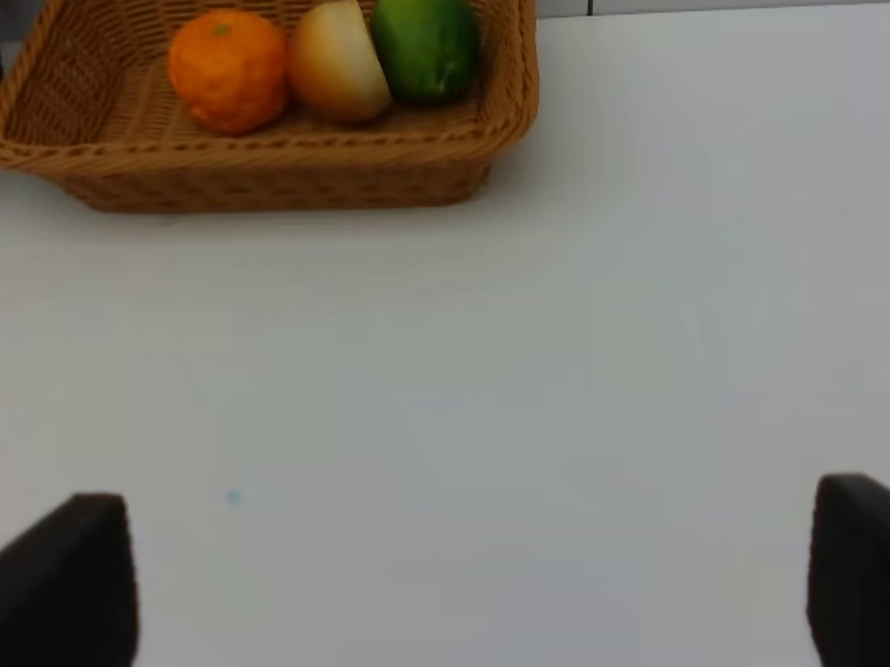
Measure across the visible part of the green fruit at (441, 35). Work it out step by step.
Actual span: about 5.9 cm
Opposite edges: (377, 52), (477, 27)
Span in the image = sqrt((477 - 377)^2 + (52 - 27)^2) = 103 px
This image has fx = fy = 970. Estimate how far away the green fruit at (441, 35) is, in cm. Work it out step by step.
Distance from the camera = focal length * actual span / span in the image = 970 * 5.9 / 103 = 55.6 cm
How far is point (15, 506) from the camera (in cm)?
40.7
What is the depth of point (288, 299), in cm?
47.7
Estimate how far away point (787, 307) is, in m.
0.448
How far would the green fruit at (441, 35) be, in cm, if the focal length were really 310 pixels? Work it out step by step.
Distance from the camera = focal length * actual span / span in the image = 310 * 5.9 / 103 = 17.8 cm
